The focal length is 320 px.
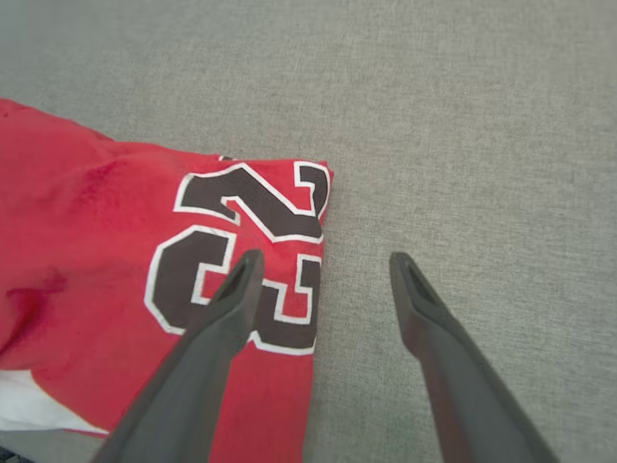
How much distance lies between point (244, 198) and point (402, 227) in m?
0.08

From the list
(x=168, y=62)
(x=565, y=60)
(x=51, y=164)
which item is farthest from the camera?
(x=168, y=62)

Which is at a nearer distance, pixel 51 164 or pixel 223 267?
pixel 223 267

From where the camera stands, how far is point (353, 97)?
0.628 ft

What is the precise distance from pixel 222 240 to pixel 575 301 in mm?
162

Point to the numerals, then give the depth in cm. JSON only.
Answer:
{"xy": [193, 260], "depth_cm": 13.0}

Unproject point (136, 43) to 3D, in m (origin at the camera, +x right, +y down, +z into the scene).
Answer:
(-0.134, -0.147, 0.243)

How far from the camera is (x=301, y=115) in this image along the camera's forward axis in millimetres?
193

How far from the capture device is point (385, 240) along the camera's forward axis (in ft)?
0.53

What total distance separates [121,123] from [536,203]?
25.9 cm

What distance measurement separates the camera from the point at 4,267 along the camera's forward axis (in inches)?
5.75

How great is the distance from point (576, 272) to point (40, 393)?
0.872 feet

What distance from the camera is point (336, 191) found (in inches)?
6.85

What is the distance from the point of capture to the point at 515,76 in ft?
0.59

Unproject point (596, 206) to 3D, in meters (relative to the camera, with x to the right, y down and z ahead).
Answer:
(0.143, -0.012, 0.150)

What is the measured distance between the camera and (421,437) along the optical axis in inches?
5.45

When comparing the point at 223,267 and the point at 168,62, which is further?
the point at 168,62

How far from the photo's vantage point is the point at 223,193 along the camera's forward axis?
144 millimetres
